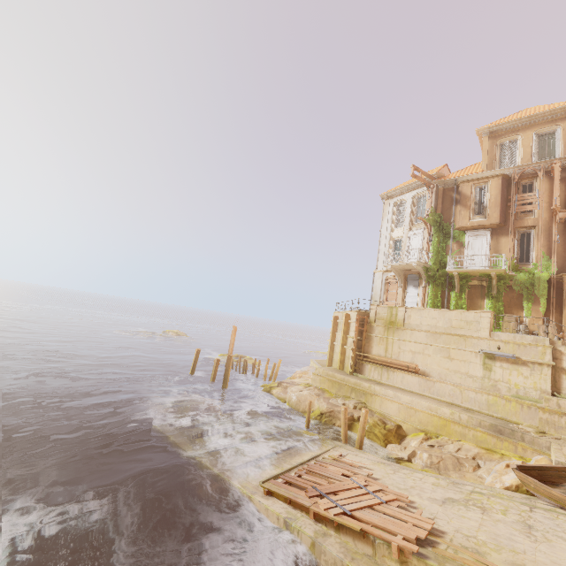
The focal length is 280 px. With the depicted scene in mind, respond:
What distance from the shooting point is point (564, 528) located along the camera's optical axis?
26.9 ft

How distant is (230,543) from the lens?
872 centimetres

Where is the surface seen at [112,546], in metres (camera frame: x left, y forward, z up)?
(4.89, 8.13, -7.56)

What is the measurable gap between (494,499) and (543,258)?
56.6ft

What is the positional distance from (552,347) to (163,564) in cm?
1844

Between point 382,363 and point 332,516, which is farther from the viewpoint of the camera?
point 382,363

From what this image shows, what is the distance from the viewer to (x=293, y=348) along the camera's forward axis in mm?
76375

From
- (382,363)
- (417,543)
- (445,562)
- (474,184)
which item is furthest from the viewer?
(474,184)

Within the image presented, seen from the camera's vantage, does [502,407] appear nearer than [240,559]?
No

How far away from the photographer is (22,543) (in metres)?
7.66

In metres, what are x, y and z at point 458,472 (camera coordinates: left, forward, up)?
(-7.91, 12.75, -8.55)

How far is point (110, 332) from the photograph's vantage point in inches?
2133

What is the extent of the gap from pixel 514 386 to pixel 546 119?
19893 mm

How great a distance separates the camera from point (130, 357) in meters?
34.2

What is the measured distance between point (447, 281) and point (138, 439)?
23.8 m

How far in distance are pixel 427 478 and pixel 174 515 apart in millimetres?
9770

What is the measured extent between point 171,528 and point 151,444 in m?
6.22

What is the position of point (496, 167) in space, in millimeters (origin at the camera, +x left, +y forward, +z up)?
(-17122, 22688, 9252)

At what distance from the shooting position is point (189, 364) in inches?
1390

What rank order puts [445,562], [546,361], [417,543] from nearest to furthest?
1. [445,562]
2. [417,543]
3. [546,361]

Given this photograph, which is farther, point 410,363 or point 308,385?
point 308,385

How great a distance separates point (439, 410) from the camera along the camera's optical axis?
51.4 ft

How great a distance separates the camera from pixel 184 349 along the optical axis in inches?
1832
